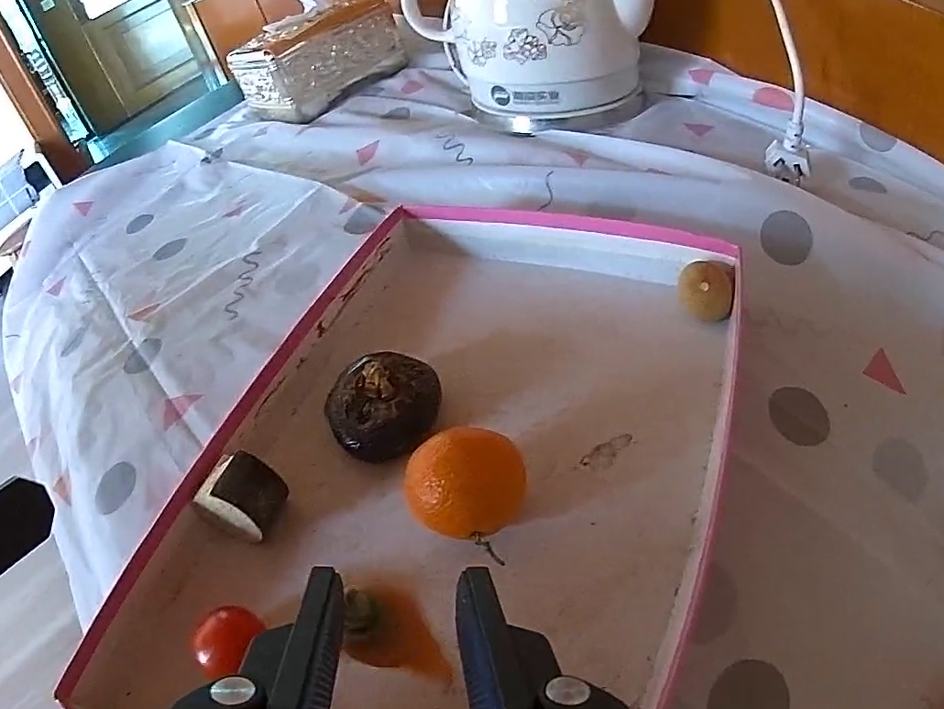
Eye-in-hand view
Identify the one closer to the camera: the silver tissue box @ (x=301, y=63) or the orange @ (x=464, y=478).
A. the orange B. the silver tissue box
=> A
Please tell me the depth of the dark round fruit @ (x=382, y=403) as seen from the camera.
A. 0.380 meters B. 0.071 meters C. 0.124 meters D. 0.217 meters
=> D
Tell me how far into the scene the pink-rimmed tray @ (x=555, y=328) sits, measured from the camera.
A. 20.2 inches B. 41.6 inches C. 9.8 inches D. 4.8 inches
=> C
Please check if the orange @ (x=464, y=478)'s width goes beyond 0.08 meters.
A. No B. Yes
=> A
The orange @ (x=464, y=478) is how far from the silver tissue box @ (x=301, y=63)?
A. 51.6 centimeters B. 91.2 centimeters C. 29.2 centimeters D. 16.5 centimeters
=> A
